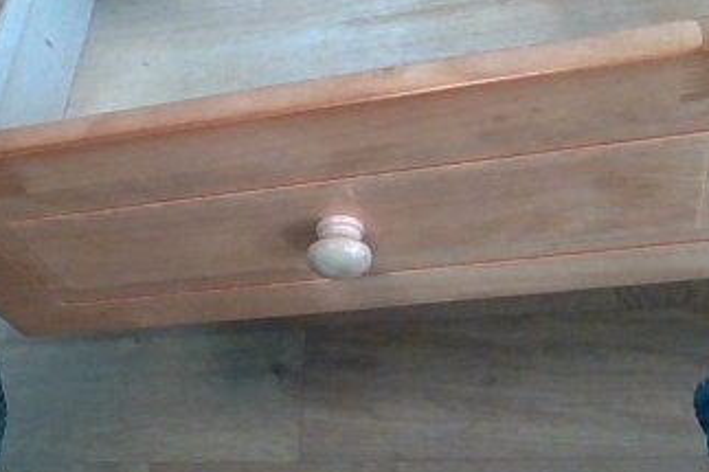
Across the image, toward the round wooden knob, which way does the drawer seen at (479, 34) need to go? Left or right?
left
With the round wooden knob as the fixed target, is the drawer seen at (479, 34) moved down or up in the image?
down
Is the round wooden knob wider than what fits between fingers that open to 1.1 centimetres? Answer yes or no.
Yes
